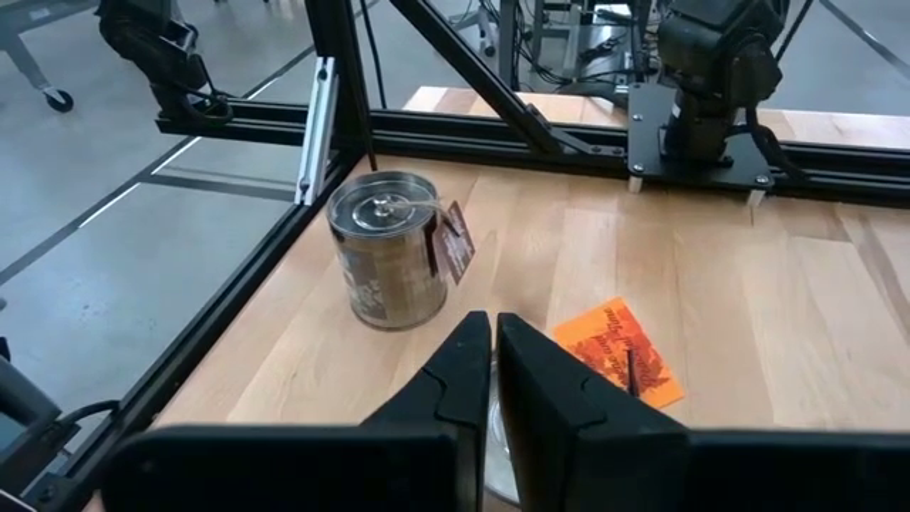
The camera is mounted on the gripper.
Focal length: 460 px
> Let's figure out how wide the tin can seen at (384, 228) is. [m] No need to be exact. Digits only.
0.06
> How far is the orange tag seen at (599, 336) away from the tin can seen at (384, 228) in m? No need to be exact. Digits only.
0.15
> Measure longest side of the tin can seen at (384, 228). [m] No need to be exact. Digits only.
0.11
> How far does the tin can seen at (384, 228) lie from the point of view of this shot in m? No need to be exact. Digits only.
0.29
